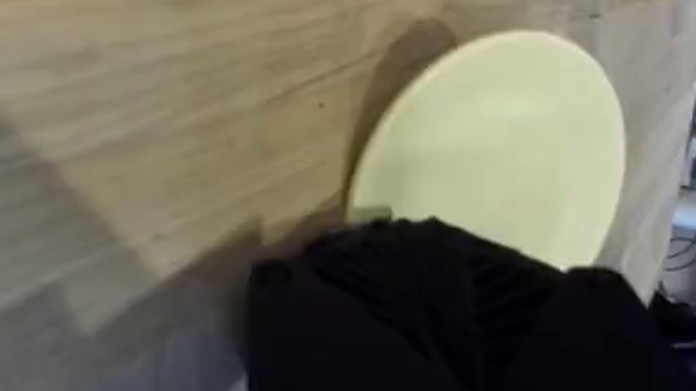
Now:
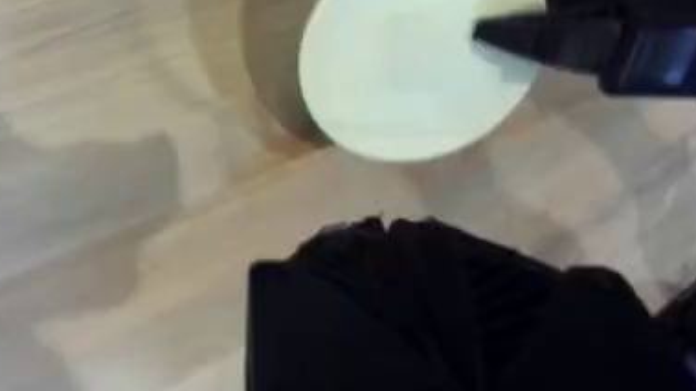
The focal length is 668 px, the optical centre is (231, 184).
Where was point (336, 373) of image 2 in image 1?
on the gripper
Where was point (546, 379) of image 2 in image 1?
on the gripper
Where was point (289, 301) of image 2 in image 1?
on the gripper
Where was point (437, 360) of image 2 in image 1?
on the gripper
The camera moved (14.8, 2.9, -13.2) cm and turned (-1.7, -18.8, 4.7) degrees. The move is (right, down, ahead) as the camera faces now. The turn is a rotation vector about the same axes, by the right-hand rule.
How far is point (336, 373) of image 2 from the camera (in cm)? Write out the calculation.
In image 1: it moves with the camera, so can't triangulate
Estimated depth ≈ 13.5 cm
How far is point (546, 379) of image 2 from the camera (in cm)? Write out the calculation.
In image 1: it moves with the camera, so can't triangulate
Estimated depth ≈ 13.5 cm
